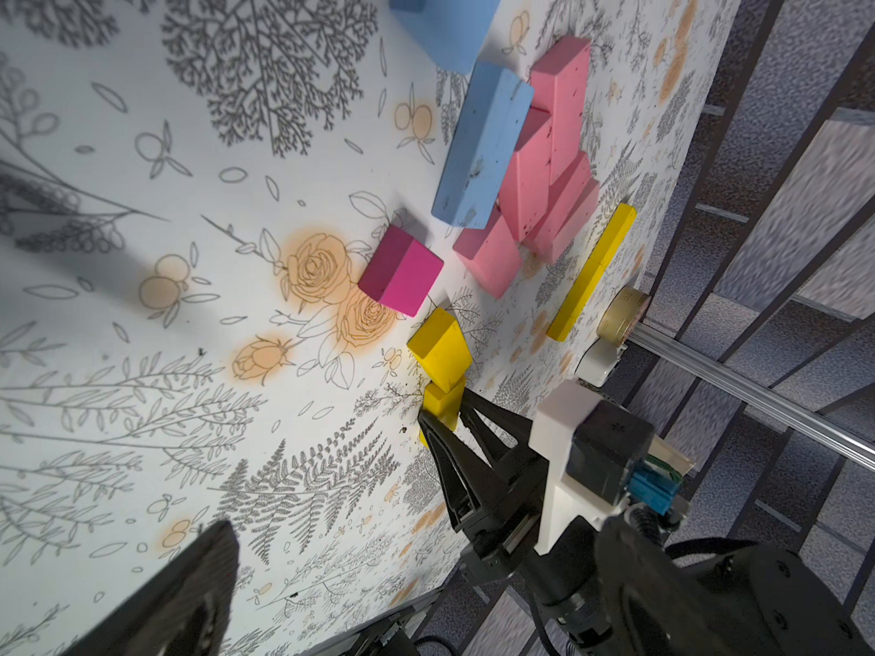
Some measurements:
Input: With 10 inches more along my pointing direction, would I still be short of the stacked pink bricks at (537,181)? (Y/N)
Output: N.
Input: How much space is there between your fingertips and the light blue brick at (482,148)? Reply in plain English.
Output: 5.4 inches.
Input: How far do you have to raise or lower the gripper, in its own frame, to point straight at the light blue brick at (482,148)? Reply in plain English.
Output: The gripper's vertical error to the light blue brick at (482,148), expressed in its own frame, is 3.2 inches up.
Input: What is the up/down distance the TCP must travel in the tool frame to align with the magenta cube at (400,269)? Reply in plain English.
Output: About 1.5 inches up.
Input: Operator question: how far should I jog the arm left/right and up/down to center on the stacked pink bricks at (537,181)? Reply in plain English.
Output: Needs 2.7 inches to the right and 2.5 inches up to point at the stacked pink bricks at (537,181).
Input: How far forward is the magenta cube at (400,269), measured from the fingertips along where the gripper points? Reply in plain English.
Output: Estimated 3.3 inches.
